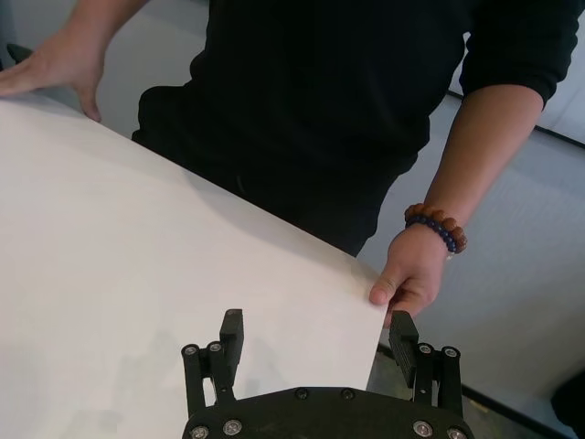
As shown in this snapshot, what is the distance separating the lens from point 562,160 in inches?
40.94

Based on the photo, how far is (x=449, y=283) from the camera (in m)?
1.285

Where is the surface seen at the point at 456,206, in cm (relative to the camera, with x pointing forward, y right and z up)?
(40.2, 18.4, 1.7)

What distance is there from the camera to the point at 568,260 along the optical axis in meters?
1.137

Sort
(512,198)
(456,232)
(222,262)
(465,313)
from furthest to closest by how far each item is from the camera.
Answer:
(465,313)
(512,198)
(456,232)
(222,262)

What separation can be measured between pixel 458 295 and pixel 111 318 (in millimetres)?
1282

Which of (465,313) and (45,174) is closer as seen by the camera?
(45,174)

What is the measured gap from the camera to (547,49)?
417 mm

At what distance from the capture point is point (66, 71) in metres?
0.504

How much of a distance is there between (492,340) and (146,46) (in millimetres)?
1678

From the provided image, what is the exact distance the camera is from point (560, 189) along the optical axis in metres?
1.070

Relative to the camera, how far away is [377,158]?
493 mm

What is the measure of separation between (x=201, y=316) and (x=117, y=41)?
4.746ft

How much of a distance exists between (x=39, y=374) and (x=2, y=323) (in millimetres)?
46

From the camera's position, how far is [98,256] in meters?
0.295

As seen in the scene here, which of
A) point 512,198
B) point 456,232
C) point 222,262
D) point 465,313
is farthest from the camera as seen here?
point 465,313

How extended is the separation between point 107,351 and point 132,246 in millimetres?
113

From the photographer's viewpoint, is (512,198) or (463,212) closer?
(463,212)

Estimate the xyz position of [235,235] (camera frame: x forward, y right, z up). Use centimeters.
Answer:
(39.2, -6.2, -1.5)

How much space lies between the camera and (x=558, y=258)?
114.3cm

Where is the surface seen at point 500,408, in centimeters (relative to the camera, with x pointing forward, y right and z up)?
(139.7, 81.4, -73.1)

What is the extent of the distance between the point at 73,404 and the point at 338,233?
427 mm

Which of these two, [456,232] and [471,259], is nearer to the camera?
[456,232]
